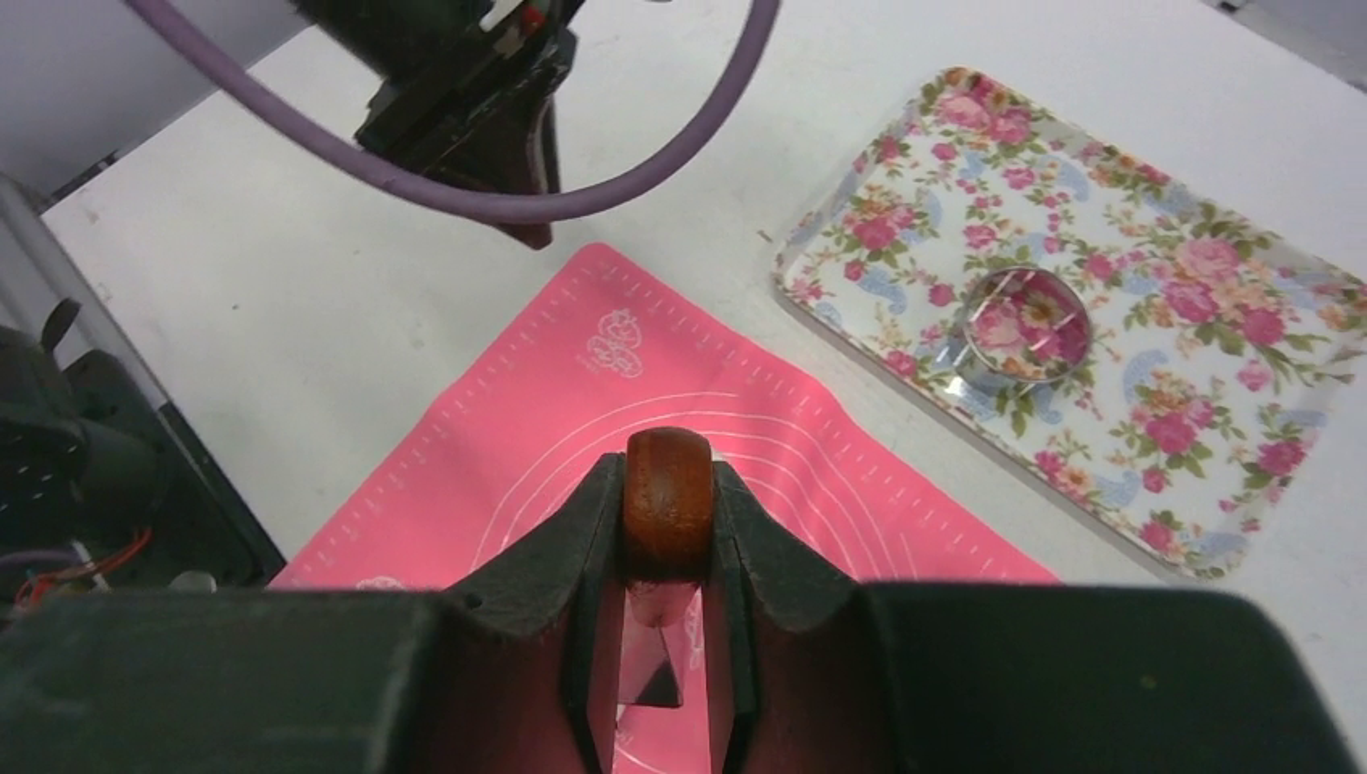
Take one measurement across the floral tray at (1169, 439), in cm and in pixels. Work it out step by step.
True span ≈ 29.5 cm
Opposite edges: (854, 164), (1307, 449)
Apparent span = √((1307 - 854)² + (449 - 164)²) = 535 px
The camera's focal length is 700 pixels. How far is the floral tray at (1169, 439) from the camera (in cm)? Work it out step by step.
Distance = focal length · true span / apparent span = 700 · 29.5 / 535 = 38.6 cm
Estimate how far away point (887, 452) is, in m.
0.397
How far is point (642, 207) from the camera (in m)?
0.464
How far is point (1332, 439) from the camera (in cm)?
38.2
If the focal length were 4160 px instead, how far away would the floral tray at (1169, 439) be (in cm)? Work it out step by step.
Distance = focal length · true span / apparent span = 4160 · 29.5 / 535 = 229.4 cm
